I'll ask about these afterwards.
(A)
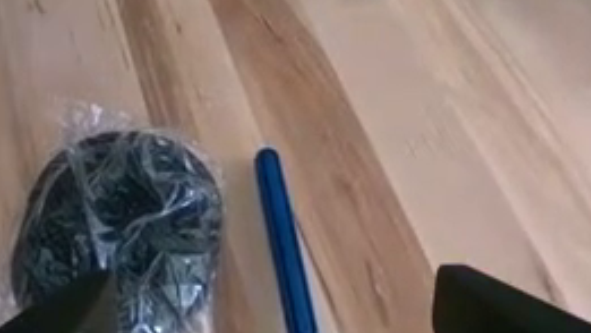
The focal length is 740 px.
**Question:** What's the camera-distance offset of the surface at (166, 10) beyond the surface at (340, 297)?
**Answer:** Approximately 7.8 cm.

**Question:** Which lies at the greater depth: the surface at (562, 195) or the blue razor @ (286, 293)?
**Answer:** Farther: the surface at (562, 195)

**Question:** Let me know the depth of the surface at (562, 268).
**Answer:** Close to 29.2 cm.

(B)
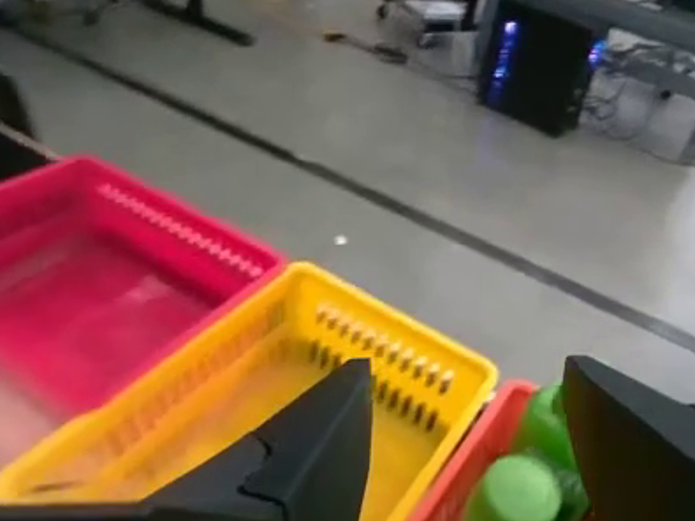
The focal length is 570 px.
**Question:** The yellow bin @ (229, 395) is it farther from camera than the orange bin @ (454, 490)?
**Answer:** Yes.

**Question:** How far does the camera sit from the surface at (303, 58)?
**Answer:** 306.5 cm, roughly.

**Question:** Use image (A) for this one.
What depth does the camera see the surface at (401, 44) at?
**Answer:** Roughly 35.4 cm from the viewpoint.

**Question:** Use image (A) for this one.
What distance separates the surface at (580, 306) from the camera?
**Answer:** Approximately 28.4 cm.

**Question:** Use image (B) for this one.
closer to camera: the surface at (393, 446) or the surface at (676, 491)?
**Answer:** Going with the surface at (676, 491).

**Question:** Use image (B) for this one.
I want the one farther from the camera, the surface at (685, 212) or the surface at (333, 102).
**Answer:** The surface at (333, 102) is more distant.

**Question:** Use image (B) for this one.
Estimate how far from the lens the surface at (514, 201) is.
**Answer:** Approximately 214.0 cm.

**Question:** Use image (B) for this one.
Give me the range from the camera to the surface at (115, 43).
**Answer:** Around 298.7 cm.

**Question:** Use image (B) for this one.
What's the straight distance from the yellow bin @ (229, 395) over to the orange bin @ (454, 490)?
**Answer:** Best guess: 11.6 cm.

